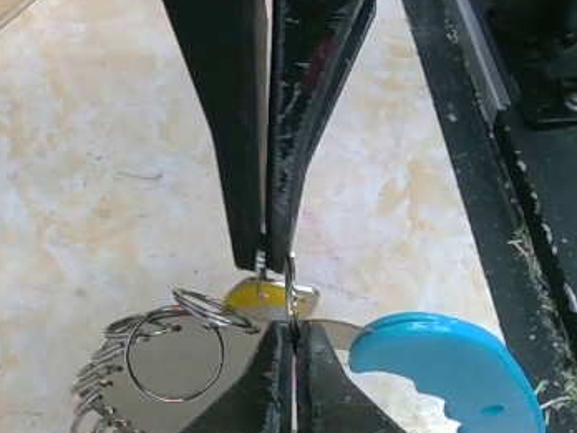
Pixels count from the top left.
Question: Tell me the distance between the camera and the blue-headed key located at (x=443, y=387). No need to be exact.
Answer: Looks like 17 centimeters.

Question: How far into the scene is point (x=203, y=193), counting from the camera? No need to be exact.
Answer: It's about 38 centimeters away.

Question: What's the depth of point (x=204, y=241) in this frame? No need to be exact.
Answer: About 36 centimeters.

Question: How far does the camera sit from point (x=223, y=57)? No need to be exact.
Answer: It's roughly 13 centimeters from the lens.

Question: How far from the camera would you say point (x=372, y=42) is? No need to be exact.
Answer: The camera is 47 centimeters from point (x=372, y=42).

